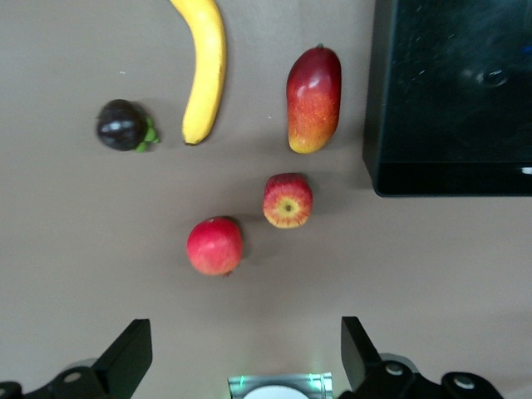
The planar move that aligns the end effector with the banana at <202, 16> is 2.4 inches to the left and 9.7 inches up.
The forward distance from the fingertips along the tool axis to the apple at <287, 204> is 9.4 inches.
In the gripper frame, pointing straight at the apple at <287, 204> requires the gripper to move up.
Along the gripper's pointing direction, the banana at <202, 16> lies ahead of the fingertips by 8.0 inches.
